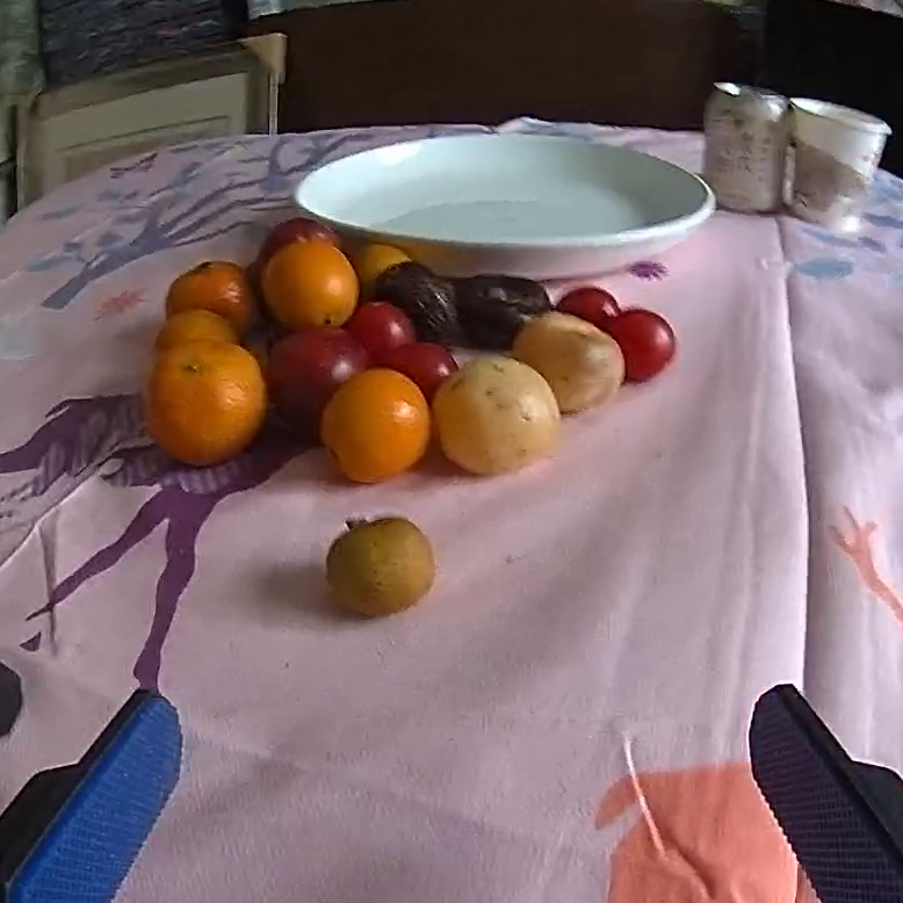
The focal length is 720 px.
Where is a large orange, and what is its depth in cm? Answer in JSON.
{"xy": [202, 402], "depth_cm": 23.3}
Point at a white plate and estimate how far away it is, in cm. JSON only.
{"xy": [543, 208], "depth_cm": 45.6}
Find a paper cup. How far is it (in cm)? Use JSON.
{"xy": [833, 156], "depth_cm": 40.8}
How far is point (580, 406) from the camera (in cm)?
26.2
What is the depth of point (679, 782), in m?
0.15
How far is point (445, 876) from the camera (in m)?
0.13
